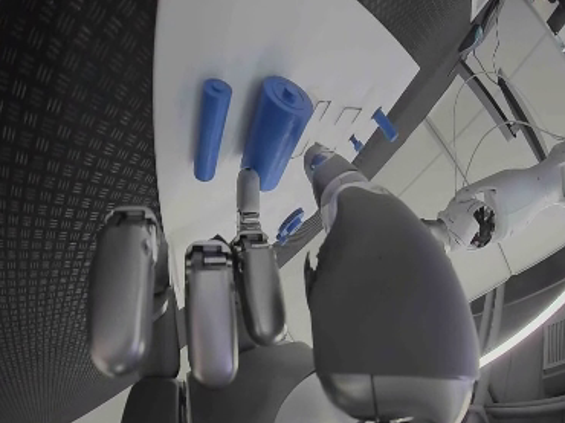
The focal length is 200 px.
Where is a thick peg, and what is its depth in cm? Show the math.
Position in the image: (274, 130)
Edge pixels: (250, 122), (295, 145)
Size in pixels = √((295 − 250)² + (145 − 122)²) = 51 px
Actual size ≈ 3.0 cm
Distance = focal length × actual size ÷ size in pixels = 200 × 3.0 ÷ 51 = 11.8 cm
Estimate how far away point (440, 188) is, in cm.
122.8
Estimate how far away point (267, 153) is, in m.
0.124
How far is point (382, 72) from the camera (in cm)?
20.4
